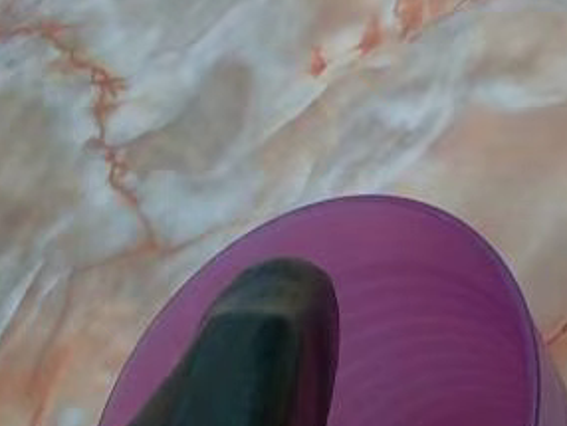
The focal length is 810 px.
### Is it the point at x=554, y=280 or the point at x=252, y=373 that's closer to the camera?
The point at x=252, y=373.

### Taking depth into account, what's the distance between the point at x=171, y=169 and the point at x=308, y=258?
16.8 cm.

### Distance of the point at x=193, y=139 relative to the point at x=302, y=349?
22.0 cm.

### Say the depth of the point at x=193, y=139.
28.8 cm.

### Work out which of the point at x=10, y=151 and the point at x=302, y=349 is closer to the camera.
The point at x=302, y=349.

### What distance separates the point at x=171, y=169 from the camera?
28.6 cm.

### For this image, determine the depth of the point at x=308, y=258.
12.5 cm.

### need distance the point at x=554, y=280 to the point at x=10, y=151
28.2 cm.

